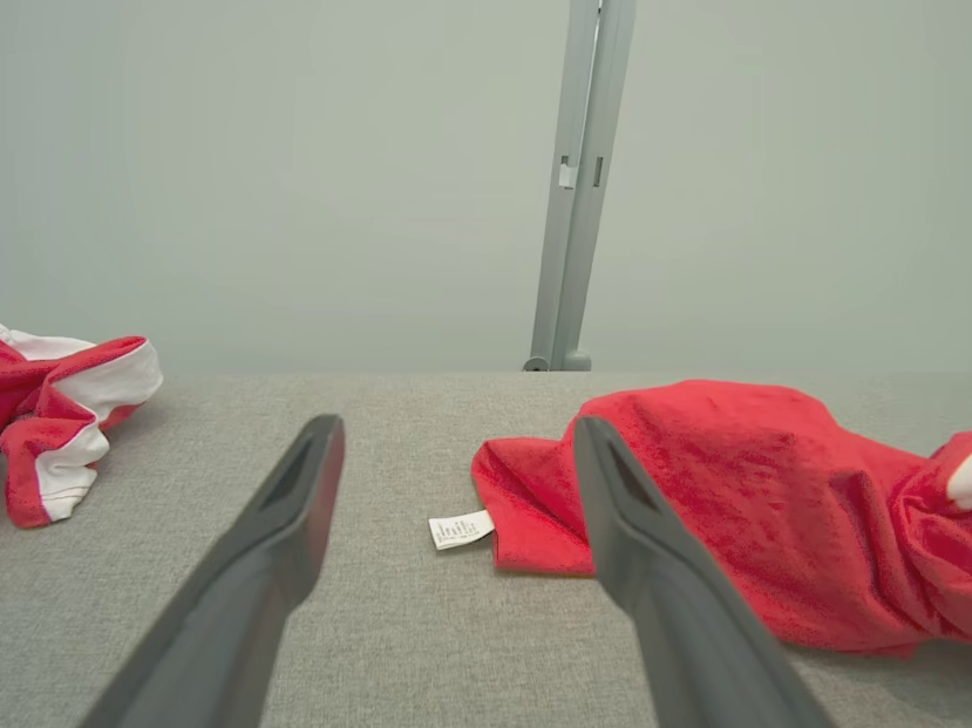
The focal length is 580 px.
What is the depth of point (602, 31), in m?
0.609
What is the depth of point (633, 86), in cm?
63.6
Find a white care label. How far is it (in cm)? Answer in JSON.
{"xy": [455, 531], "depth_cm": 28.9}
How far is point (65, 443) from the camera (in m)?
0.285
